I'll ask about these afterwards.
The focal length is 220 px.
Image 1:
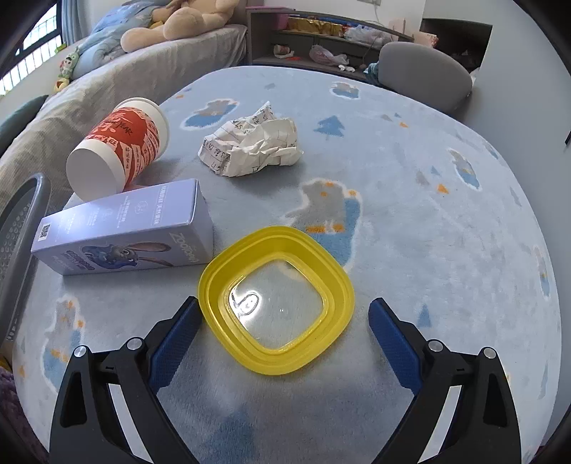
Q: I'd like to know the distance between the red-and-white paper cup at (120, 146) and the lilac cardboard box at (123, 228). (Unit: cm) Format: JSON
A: {"answer_cm": 6.5}
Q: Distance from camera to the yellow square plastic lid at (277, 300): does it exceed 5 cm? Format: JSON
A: {"answer": true}
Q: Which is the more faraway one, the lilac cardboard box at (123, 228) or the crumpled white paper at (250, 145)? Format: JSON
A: {"answer": "crumpled white paper"}
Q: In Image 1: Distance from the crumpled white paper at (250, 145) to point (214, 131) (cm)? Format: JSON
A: {"answer_cm": 9.3}
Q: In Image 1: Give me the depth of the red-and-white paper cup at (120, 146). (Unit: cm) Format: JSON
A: {"answer_cm": 10.6}
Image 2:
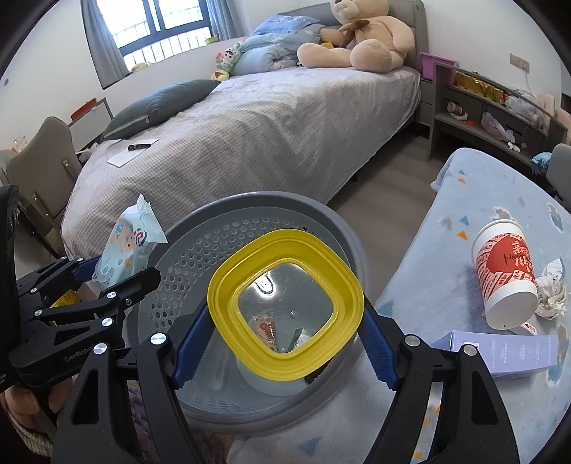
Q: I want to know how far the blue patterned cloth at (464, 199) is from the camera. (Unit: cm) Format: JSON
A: {"answer_cm": 23.5}
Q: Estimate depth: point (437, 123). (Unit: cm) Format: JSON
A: {"answer_cm": 89.4}
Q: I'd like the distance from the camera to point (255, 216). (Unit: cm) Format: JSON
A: {"answer_cm": 28.8}
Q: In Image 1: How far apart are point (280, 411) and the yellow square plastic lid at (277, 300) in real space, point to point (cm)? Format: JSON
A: {"answer_cm": 6.4}
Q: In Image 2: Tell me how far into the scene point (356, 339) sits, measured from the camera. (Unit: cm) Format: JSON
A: {"answer_cm": 13.5}
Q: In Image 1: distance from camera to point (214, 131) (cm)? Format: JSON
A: {"answer_cm": 20.7}
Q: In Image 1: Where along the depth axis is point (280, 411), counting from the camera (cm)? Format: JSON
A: {"answer_cm": 8.8}
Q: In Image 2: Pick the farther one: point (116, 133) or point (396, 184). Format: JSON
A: {"answer": "point (396, 184)"}
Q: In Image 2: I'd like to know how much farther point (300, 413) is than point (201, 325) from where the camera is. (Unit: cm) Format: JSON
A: {"answer_cm": 2.1}
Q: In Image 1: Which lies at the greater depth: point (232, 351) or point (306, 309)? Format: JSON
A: {"answer": "point (306, 309)"}
